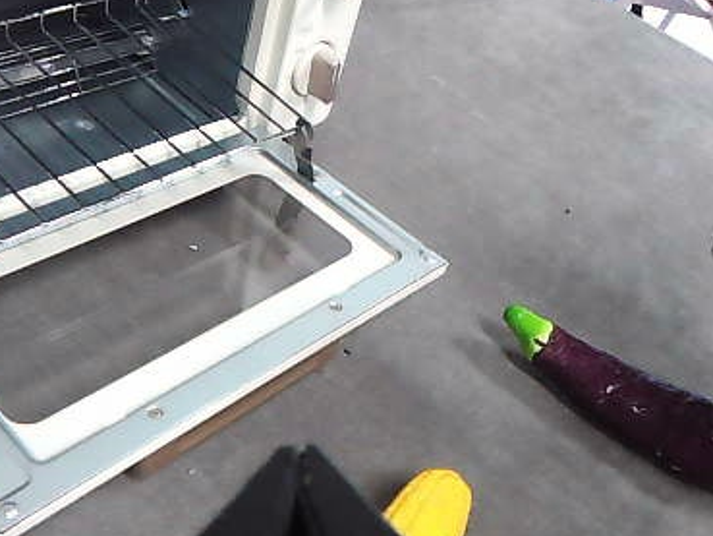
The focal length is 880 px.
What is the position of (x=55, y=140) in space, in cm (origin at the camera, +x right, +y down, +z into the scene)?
(-19.2, -8.2, 55.2)

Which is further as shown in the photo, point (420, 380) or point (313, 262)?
point (313, 262)

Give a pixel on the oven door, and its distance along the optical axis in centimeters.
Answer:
[149, 320], 48.7 centimeters

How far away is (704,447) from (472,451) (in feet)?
0.408

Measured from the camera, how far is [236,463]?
43.3cm

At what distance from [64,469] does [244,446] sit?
0.109 meters

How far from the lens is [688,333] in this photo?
600 mm

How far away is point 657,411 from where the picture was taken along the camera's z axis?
49.6cm

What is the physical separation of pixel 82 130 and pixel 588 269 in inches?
14.00

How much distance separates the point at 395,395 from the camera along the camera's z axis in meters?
0.494

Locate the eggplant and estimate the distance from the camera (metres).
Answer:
(640,399), 0.500 metres

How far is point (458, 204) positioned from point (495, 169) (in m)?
0.062

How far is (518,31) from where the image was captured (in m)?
0.869

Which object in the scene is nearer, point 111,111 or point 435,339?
point 435,339

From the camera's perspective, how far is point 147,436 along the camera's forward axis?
374mm

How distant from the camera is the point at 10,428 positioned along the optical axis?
14.24 inches

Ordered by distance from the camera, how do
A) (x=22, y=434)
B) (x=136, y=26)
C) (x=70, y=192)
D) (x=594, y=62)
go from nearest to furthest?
1. (x=22, y=434)
2. (x=70, y=192)
3. (x=136, y=26)
4. (x=594, y=62)

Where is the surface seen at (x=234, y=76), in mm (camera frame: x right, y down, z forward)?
(-78, -122, 559)

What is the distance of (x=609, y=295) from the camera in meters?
0.608
